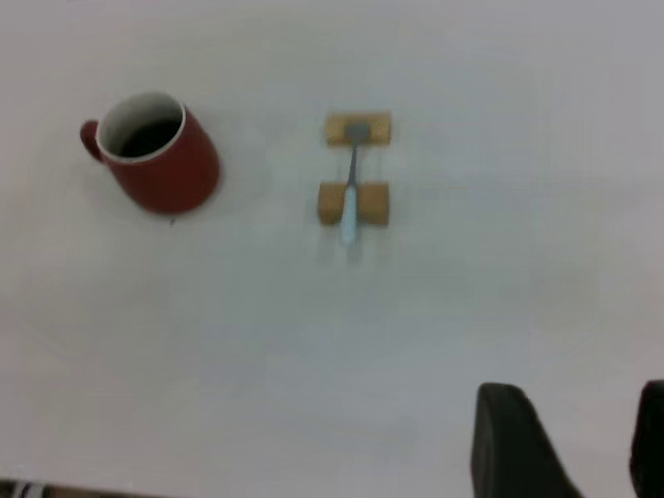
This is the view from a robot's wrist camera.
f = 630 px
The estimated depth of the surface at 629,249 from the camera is 517 millimetres.
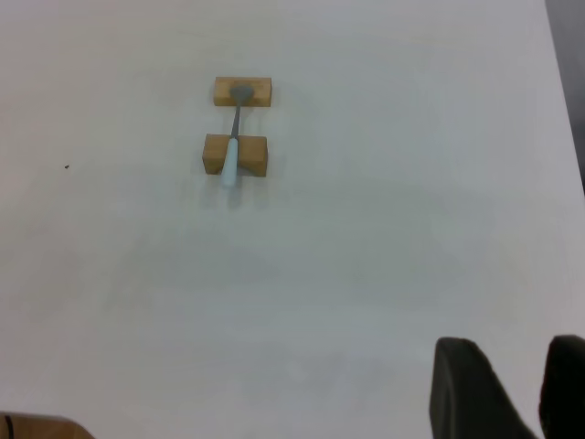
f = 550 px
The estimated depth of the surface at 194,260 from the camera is 510 millimetres.
